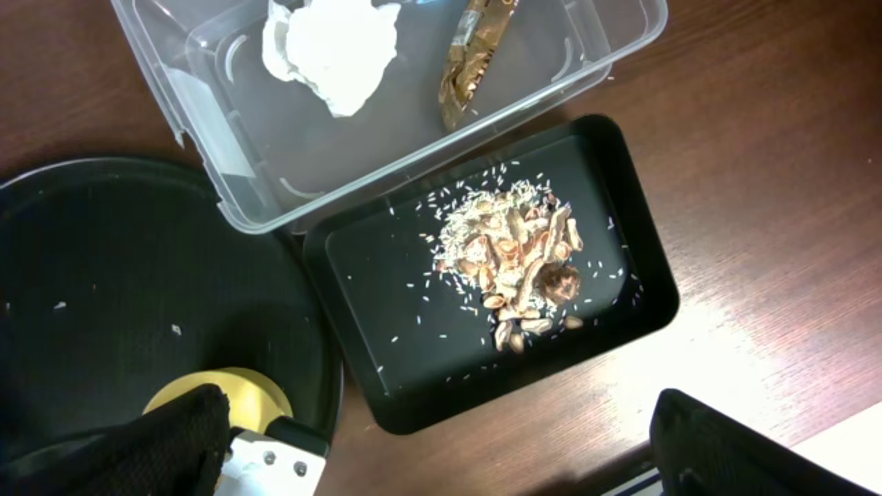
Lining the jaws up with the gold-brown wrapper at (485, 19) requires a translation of 3.6 cm to the right and 8.9 cm up.
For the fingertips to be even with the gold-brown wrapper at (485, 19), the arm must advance 32.5 cm.
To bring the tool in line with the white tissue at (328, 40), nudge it left.
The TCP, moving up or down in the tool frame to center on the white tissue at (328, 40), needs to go 7.4 cm up.
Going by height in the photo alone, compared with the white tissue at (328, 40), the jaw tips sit lower.
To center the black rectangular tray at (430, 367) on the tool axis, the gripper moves 0.7 cm to the left and 19.1 cm down.
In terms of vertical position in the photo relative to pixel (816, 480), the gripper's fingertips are further up.
